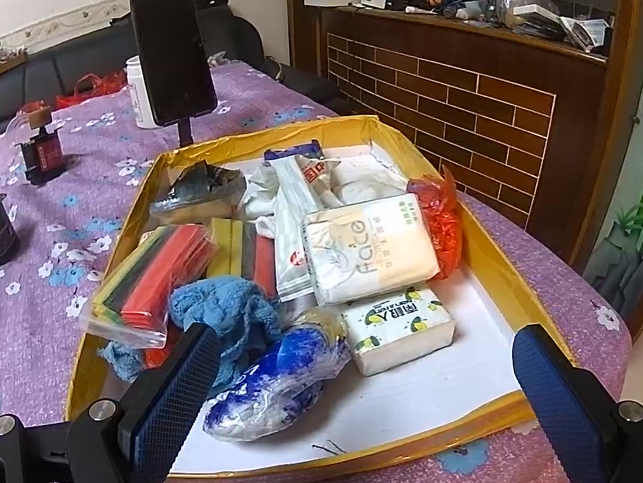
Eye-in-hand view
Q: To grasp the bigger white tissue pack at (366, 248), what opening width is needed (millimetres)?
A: 65 millimetres
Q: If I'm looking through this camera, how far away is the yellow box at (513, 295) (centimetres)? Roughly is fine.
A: 20 centimetres
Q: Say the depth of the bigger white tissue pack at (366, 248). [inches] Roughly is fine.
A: 8 inches
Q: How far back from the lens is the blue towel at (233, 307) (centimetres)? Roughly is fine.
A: 17 centimetres
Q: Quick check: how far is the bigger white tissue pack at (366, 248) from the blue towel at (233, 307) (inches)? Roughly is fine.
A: 3 inches
